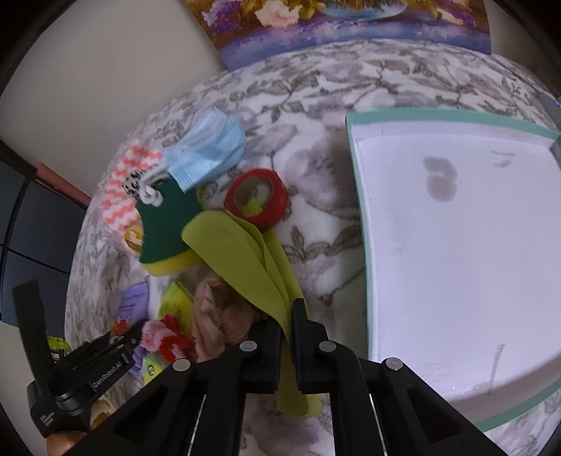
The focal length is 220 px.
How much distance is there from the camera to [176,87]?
424 mm

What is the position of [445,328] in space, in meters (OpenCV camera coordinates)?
(0.102, 0.051, 0.101)

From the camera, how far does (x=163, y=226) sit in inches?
6.48

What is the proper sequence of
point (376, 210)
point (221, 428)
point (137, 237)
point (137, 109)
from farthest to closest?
1. point (137, 109)
2. point (137, 237)
3. point (376, 210)
4. point (221, 428)

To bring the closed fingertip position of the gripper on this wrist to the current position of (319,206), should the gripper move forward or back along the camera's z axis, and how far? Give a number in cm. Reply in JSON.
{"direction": "forward", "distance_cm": 3.5}

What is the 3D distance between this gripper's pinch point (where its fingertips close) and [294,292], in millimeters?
14

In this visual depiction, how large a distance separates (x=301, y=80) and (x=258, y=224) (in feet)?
0.694

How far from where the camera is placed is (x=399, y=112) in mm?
131

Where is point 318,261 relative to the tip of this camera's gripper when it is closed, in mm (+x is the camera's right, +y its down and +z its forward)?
(23, -26, 21)

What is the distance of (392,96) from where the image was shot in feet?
0.563

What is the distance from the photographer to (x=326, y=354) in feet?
0.239

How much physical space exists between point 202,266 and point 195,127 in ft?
0.415

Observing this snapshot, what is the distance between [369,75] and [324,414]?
35.3cm

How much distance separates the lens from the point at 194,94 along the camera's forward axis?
373 mm

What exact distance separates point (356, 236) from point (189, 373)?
0.426 feet

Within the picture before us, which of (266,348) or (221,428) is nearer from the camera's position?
(221,428)

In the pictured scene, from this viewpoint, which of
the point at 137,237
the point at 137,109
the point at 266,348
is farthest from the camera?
the point at 137,109

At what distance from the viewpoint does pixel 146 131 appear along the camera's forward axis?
0.425m

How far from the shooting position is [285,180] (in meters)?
0.184

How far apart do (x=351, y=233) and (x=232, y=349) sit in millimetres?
110

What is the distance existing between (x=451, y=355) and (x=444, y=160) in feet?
0.482

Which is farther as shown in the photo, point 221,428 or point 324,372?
point 324,372

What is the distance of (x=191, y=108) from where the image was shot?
0.342 meters

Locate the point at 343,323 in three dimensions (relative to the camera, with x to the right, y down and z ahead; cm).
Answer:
(3.9, 5.0, 13.0)

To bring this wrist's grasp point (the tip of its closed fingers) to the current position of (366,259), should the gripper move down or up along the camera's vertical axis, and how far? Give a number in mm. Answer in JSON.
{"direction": "up", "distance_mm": 30}

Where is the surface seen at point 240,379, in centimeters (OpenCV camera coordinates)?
(-1.5, 4.5, 6.2)

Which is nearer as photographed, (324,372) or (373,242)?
(324,372)
